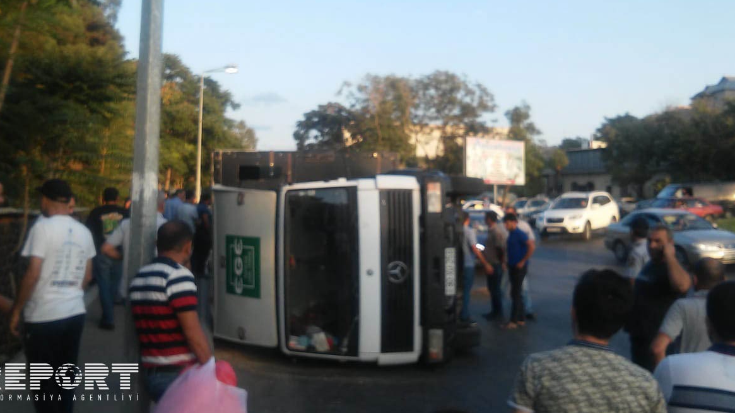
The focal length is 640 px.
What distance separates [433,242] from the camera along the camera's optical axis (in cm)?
674

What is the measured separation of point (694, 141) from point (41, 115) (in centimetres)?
3954

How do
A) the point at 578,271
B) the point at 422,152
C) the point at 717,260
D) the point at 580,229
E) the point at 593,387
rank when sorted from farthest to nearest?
the point at 422,152 → the point at 580,229 → the point at 578,271 → the point at 717,260 → the point at 593,387

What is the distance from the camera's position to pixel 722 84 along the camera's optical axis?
216ft

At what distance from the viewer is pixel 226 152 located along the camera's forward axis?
8530 millimetres

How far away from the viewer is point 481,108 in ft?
131

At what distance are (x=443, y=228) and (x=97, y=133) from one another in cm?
391

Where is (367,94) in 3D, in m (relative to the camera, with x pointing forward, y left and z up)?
(37.12, 0.00, 6.46)

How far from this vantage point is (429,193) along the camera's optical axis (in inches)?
266

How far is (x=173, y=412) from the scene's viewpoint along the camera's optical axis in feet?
9.05

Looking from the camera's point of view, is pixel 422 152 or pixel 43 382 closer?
pixel 43 382

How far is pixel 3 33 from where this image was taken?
6.36 m

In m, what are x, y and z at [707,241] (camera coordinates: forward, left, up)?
(14.58, -7.63, -0.79)

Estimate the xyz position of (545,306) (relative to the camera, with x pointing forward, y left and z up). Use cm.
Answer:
(1153, -317, -177)

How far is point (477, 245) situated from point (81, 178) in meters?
6.16

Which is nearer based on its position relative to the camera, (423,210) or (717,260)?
(717,260)

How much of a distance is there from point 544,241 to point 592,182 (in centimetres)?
3819

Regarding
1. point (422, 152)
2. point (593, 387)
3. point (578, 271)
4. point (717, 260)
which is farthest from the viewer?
point (422, 152)

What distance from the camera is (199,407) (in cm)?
276

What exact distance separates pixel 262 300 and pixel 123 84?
2775mm

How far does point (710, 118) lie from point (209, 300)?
36.0 m

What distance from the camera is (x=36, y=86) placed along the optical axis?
20.9ft
